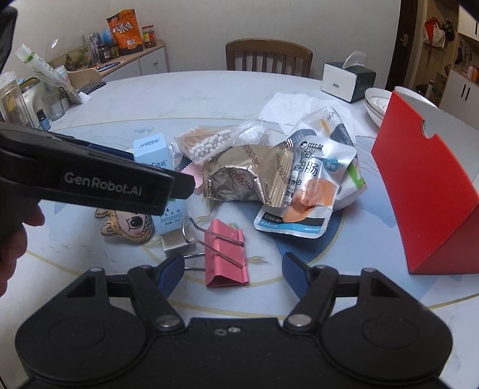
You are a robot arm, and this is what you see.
Which side of the image centre has room free of the white bowl located at [401, 88], right or left?
left

If the image centre were the origin and the x-axis pointed left, would the red box located at [421, 168]'s x value be positive or negative?
negative

Which direction of camera yaw, left or right, would take the white bowl located at [401, 88] farther from the middle of the image?
left

